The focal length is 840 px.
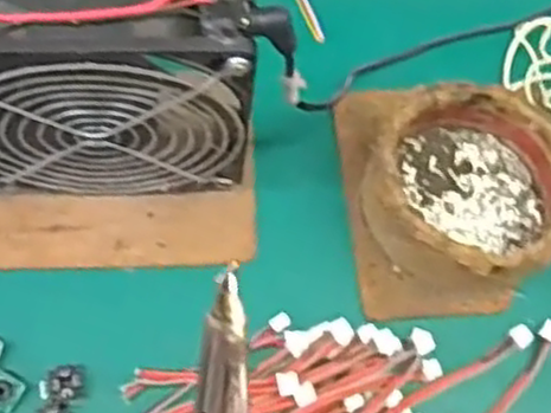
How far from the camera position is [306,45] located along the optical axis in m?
0.419

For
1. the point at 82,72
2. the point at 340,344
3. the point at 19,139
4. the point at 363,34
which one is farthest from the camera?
the point at 363,34

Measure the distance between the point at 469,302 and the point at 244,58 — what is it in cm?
16.2

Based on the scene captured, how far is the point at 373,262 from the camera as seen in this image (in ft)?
1.235

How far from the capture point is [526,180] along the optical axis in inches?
15.57

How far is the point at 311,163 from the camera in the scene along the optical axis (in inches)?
15.76

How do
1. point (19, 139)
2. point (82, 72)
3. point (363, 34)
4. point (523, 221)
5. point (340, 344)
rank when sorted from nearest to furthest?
point (82, 72), point (19, 139), point (340, 344), point (523, 221), point (363, 34)

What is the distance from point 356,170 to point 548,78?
0.110 metres

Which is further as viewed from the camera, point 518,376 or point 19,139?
point 518,376

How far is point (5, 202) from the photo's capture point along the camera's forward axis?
1.218 ft

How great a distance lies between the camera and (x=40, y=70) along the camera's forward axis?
0.917 feet

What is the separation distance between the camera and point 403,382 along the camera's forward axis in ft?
1.155

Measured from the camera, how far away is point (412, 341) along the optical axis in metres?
0.357

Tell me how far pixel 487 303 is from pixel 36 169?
0.200 metres

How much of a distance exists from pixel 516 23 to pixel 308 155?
13.0cm

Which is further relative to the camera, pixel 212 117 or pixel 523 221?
pixel 523 221

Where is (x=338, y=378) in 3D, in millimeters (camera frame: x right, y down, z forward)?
(24, 68, 345)

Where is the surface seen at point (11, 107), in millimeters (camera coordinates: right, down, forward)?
(-95, -36, 294)

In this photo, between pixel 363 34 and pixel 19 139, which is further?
pixel 363 34

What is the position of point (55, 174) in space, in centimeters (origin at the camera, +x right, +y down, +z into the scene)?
(-9.3, -1.3, 35.0)

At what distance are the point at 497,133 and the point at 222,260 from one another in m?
0.140

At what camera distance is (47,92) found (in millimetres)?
291

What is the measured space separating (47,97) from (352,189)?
15.2 cm
